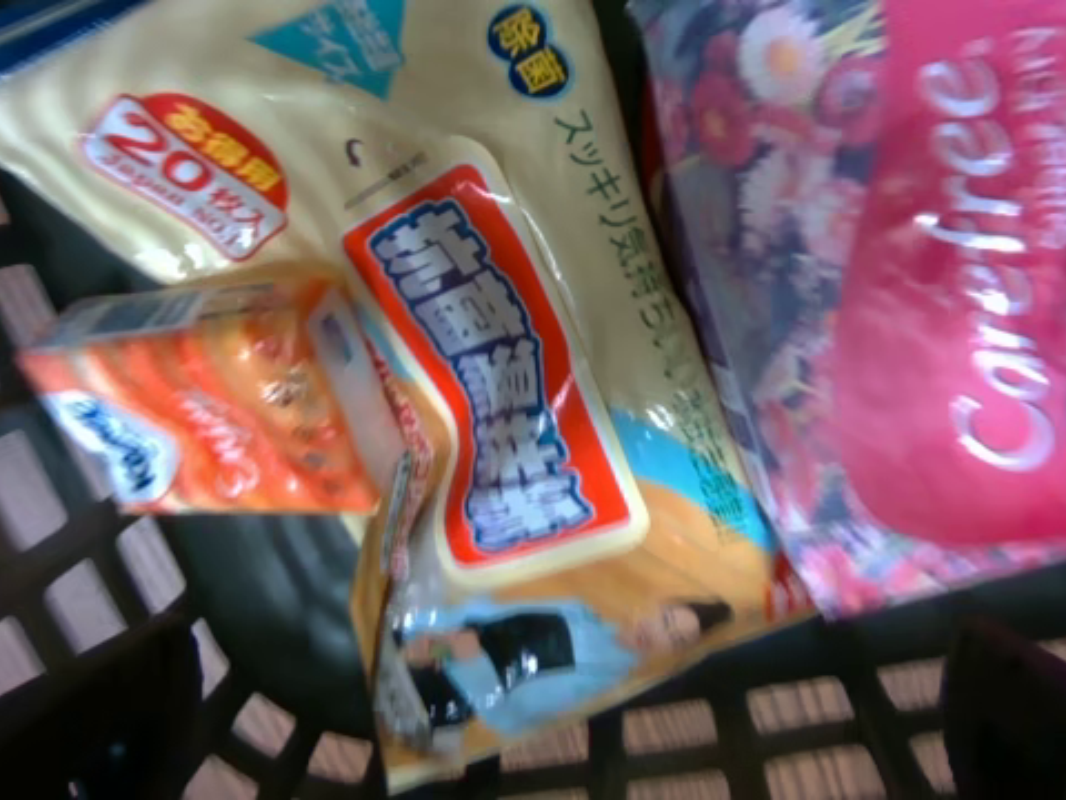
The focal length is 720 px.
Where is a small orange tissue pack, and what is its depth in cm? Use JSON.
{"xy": [205, 381], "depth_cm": 15.6}
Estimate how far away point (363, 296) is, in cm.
16.0
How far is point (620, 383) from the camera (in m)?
0.146
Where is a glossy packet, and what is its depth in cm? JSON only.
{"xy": [920, 163], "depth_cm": 12.0}
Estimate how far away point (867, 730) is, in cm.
18.6
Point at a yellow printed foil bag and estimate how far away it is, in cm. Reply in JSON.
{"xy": [376, 136], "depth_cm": 13.7}
